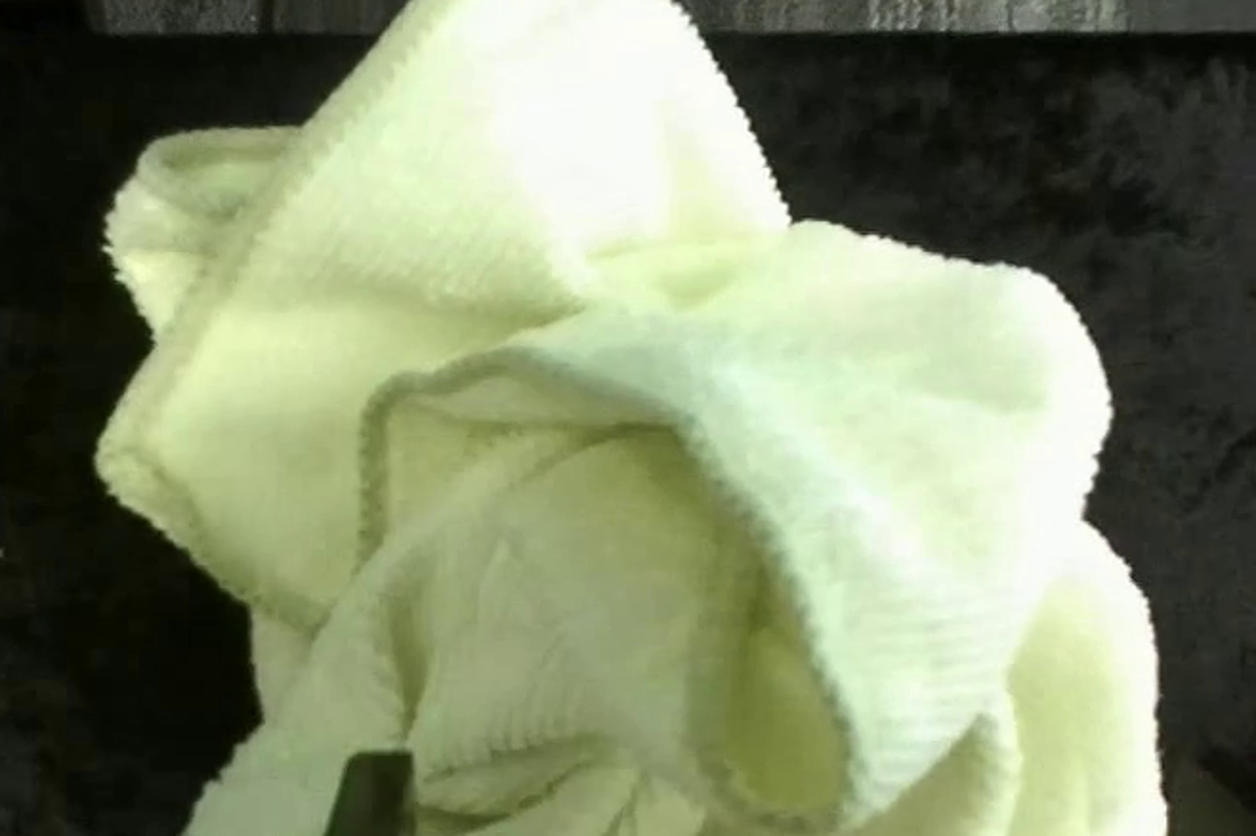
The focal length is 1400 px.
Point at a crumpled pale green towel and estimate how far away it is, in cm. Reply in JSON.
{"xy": [640, 491], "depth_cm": 17.3}
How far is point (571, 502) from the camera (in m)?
0.178
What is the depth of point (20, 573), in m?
0.221
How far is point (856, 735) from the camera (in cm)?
14.7
